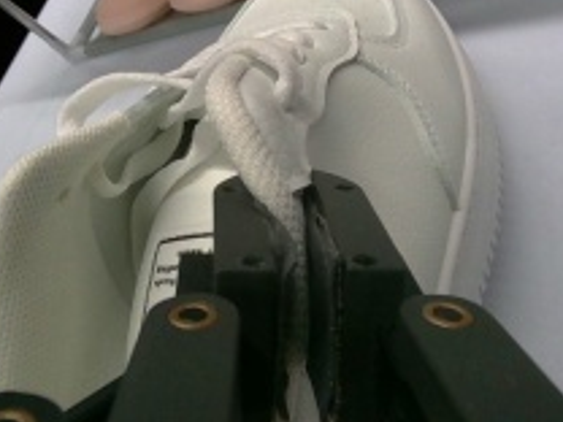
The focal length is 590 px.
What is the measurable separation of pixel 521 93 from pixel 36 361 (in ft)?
0.66

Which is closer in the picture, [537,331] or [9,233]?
[9,233]

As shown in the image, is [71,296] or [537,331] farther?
[537,331]

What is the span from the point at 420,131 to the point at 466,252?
0.127 feet

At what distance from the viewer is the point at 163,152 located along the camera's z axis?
152mm

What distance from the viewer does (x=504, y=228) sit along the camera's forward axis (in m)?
0.21

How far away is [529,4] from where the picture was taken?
25.0 cm

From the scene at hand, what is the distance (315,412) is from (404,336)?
1.06 inches

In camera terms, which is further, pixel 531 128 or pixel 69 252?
pixel 531 128

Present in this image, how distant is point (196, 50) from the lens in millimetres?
400

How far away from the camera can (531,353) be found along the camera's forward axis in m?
0.19

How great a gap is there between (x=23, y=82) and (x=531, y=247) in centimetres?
54.0

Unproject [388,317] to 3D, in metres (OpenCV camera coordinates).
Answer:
(0.014, 0.014, 0.080)

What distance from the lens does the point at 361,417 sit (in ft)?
0.27

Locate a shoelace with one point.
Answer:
[269, 133]

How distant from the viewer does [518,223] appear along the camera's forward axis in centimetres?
21.3

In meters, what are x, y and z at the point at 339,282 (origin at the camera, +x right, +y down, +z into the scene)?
(0.008, 0.009, 0.080)

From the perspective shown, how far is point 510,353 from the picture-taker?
0.220ft
